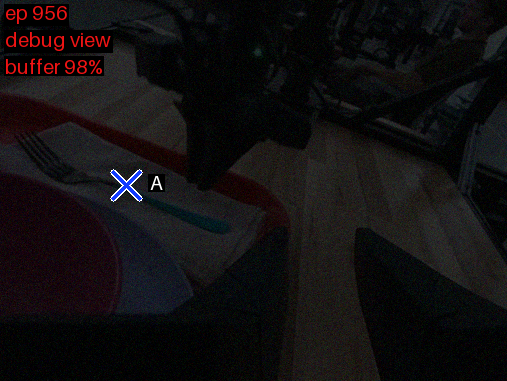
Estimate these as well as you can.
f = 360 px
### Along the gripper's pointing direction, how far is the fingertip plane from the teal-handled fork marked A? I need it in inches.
Still 9.1 in.

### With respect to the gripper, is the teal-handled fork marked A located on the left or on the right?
Left!

